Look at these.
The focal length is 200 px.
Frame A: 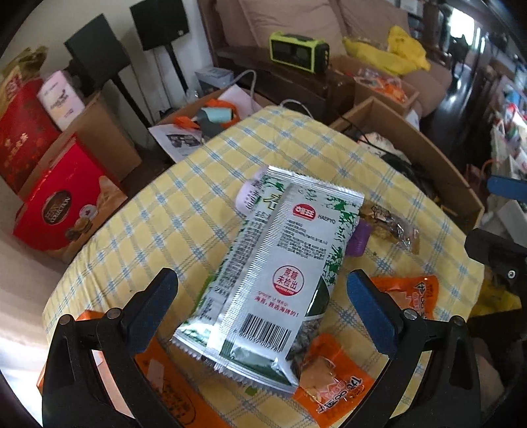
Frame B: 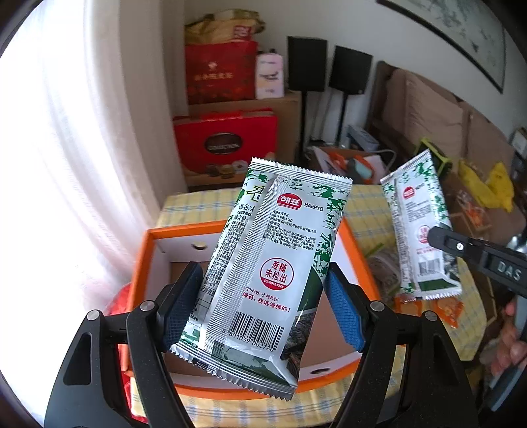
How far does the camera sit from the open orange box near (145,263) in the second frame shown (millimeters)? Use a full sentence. From where the picture was taken, the open orange box near (145,263) in the second frame shown is about 199 millimeters away.
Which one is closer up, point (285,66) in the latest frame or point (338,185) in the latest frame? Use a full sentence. Comparing how far point (285,66) in the latest frame and point (338,185) in the latest frame are from the camera, the nearer is point (338,185) in the latest frame.
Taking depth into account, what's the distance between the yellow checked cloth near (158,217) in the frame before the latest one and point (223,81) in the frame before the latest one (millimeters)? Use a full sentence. As the crow flies, the yellow checked cloth near (158,217) in the frame before the latest one to point (223,81) in the frame before the latest one is 670 millimeters.
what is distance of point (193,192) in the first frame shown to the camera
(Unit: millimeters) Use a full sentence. By my estimate, point (193,192) in the first frame shown is 227 millimeters from the camera.
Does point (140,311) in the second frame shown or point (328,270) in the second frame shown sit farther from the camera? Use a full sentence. Comparing point (328,270) in the second frame shown and point (140,311) in the second frame shown, the more distant object is point (328,270) in the second frame shown.
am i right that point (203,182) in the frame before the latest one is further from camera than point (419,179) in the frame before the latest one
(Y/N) N.
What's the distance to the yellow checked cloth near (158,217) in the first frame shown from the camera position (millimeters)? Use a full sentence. The yellow checked cloth near (158,217) in the first frame shown has a depth from the camera of 216 millimeters.
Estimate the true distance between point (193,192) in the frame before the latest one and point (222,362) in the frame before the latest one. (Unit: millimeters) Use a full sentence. Measured in 3D, the distance from point (193,192) in the frame before the latest one to point (222,362) in the frame before the latest one is 183 millimeters.
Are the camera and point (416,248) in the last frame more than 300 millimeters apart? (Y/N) N.
